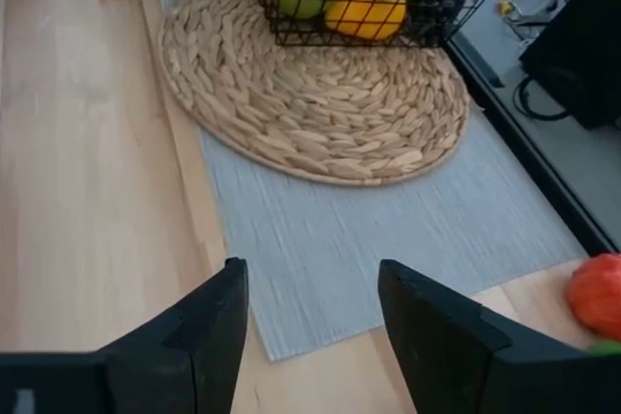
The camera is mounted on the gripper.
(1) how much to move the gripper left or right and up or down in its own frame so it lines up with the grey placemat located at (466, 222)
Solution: right: 0.171 m, down: 0.087 m
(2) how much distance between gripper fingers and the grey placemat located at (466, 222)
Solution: approximately 0.313 m
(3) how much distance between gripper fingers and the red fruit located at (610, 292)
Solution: approximately 0.335 m
